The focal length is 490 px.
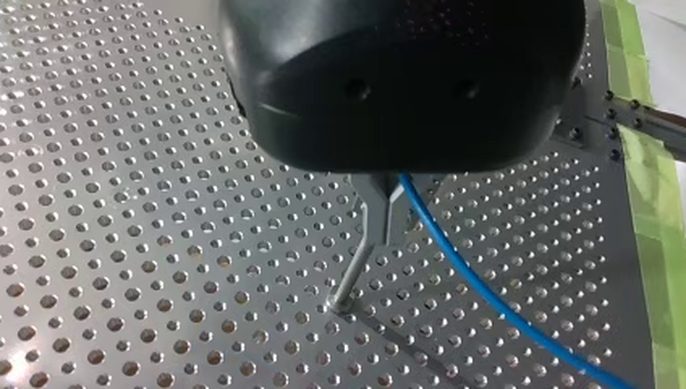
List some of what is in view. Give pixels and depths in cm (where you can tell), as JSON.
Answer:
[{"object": "thin upright post", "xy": [348, 281], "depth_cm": 29.4}, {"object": "cable", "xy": [491, 297]}]

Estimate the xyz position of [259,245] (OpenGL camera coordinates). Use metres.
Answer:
(-0.061, -0.024, -0.337)

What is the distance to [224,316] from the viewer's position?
0.301 metres

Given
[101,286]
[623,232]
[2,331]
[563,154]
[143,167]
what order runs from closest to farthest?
[2,331], [101,286], [143,167], [623,232], [563,154]

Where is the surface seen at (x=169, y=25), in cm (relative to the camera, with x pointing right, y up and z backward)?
(-15.8, 16.3, -43.5)

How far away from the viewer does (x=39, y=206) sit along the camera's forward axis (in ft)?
1.031

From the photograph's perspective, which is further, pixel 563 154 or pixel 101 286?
pixel 563 154

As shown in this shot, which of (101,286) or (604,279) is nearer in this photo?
(101,286)

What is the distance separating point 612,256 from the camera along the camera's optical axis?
39.7 centimetres

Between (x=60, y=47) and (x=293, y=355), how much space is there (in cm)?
30.9

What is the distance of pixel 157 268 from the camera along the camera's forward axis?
1.014 ft

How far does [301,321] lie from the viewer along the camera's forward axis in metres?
0.314

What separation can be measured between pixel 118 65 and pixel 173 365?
9.80 inches

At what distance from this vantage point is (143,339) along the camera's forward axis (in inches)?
11.41

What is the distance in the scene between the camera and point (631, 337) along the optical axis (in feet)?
1.174

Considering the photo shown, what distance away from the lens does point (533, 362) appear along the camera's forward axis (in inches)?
12.99

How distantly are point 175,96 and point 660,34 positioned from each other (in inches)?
23.49

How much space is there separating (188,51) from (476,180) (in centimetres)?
26.8
